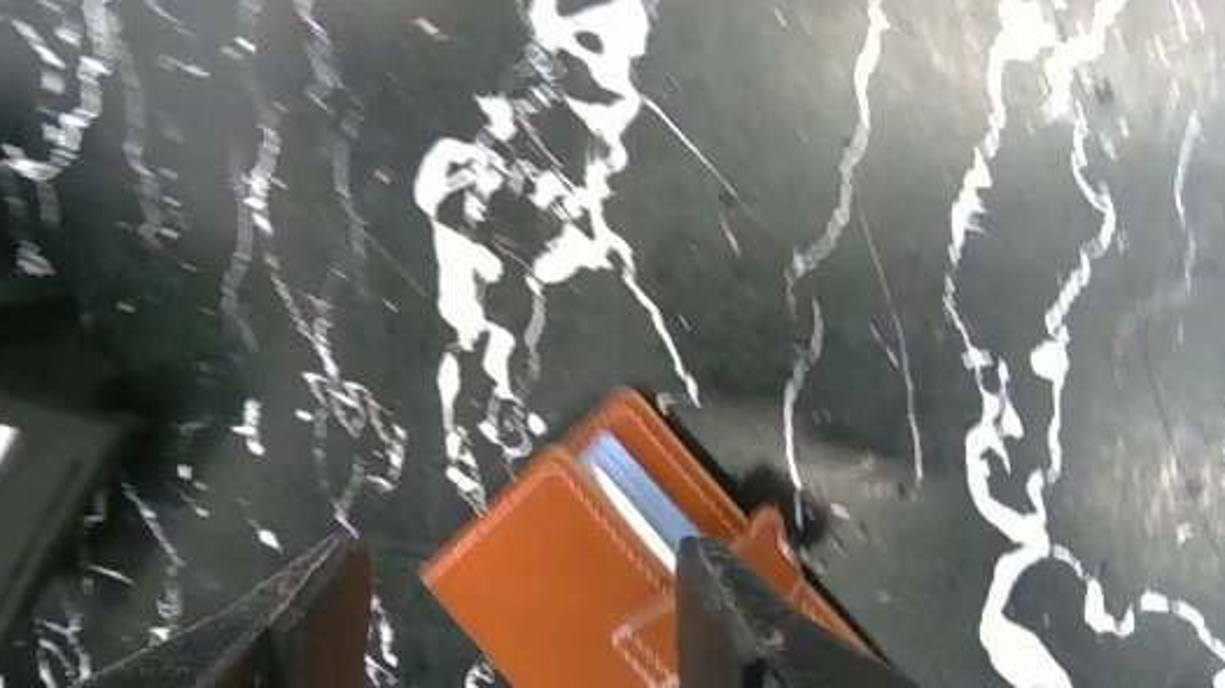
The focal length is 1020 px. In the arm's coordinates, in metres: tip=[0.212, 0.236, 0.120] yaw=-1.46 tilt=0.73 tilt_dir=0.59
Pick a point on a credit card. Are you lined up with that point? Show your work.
Credit card: pixel (640, 502)
Where the gripper would land if lowered vertically: (703, 407)
Error right in the picture ≈ -0.006 m
Error up in the picture ≈ -0.016 m
Picture right, in the arm's axes = (cos(yaw), sin(yaw)) = (cos(-1.46), sin(-1.46)) = (0.111, -0.994)
Picture up, in the arm's axes = (-sin(yaw), cos(yaw)) = (0.994, 0.111)
Move = error right × picture right + error up × picture up = -0.006 × (0.111, -0.994) + (-0.016) × (0.994, 0.111) = (-0.017, 0.004) m
New position = tip + move = (0.212, 0.236) + (-0.017, 0.004) = (0.195, 0.240) m
Distance to move = √((-0.017)² + 0.004²) = 0.017 m
Lined up (within 0.02 m)? 0.017 < 0.02, so yes
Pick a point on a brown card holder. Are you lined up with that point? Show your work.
Brown card holder: pixel (544, 577)
Where the gripper would land if lowered vertically: (703, 407)
Error right in the picture ≈ -0.032 m
Error up in the picture ≈ -0.040 m
Picture right, in the arm's axes = (cos(yaw), sin(yaw)) = (cos(-1.46), sin(-1.46)) = (0.111, -0.994)
Picture up, in the arm's axes = (-sin(yaw), cos(yaw)) = (0.994, 0.111)
Move = error right × picture right + error up × picture up = -0.032 × (0.111, -0.994) + (-0.040) × (0.994, 0.111) = (-0.043, 0.027) m
New position = tip + move = (0.212, 0.236) + (-0.043, 0.027) = (0.169, 0.263) m
Distance to move = √((-0.043)² + 0.027²) = 0.051 m
Lined up (within 0.02 m)? 0.051 ≥ 0.02, so no
